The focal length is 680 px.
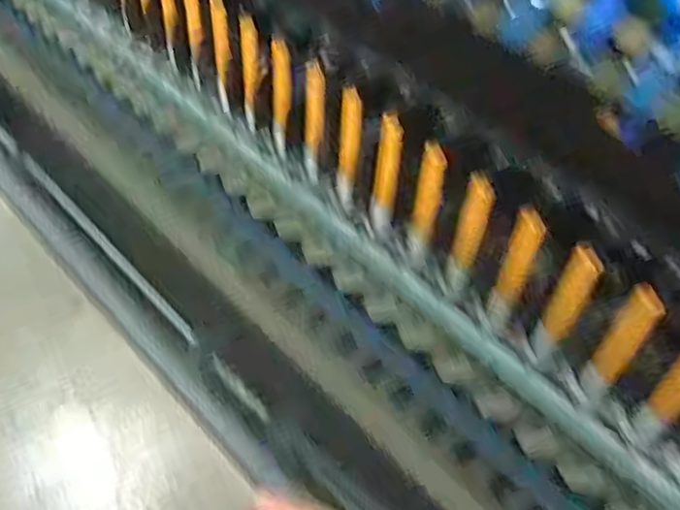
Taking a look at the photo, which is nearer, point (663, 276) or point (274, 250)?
point (663, 276)

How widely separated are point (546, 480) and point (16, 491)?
3.641ft

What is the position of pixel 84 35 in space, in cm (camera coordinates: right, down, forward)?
(-48.2, -41.5, 129.1)

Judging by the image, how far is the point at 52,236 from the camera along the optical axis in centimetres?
177.5

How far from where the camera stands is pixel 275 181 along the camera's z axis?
1.05 metres

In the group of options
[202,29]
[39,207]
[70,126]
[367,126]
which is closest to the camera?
[367,126]

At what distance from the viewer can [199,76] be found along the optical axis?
1.08 metres

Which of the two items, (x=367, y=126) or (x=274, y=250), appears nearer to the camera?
(x=367, y=126)

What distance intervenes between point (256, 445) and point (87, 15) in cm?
90.5

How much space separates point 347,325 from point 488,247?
12.34 inches

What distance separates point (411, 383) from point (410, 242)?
0.23 meters

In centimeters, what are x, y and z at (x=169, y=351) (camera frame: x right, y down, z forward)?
(-39.5, 22.4, 158.4)

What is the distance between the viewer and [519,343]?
81.1 centimetres

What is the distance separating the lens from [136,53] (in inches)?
46.21

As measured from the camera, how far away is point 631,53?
61.2 centimetres

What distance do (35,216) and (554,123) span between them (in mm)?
1485

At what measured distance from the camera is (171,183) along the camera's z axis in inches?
50.41

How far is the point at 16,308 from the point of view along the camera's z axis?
1.69 m

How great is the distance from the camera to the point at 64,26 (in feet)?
4.43

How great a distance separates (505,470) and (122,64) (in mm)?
934

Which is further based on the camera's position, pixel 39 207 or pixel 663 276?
pixel 39 207

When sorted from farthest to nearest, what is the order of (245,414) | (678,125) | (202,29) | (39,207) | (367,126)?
1. (39,207)
2. (245,414)
3. (202,29)
4. (367,126)
5. (678,125)

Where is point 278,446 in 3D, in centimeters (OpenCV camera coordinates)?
(-12.4, 39.0, 139.1)
